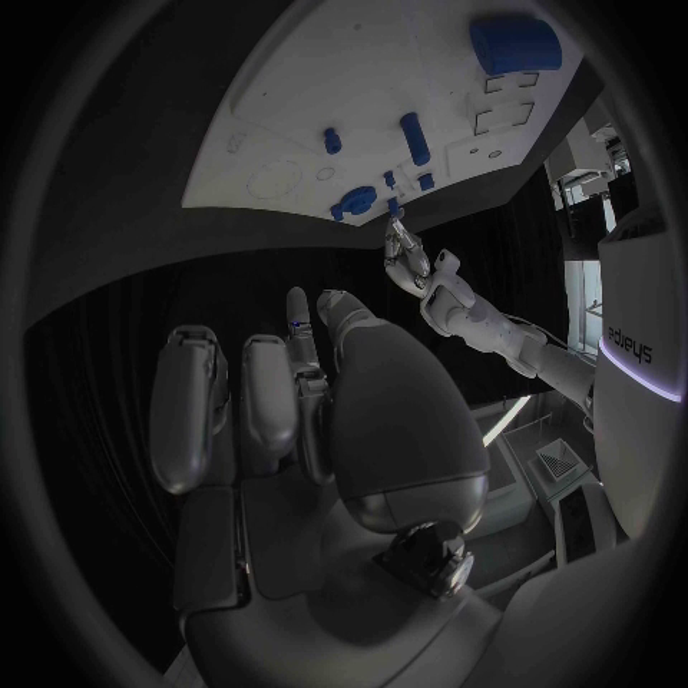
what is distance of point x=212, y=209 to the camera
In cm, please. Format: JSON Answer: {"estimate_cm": 17.9}
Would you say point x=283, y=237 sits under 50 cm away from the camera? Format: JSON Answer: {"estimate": true}
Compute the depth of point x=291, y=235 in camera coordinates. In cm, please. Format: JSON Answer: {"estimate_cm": 37.0}
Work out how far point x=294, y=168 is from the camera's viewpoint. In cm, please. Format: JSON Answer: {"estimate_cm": 16.8}
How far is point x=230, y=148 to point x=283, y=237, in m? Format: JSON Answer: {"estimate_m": 0.258}
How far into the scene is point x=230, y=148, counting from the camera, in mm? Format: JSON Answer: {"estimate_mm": 108}
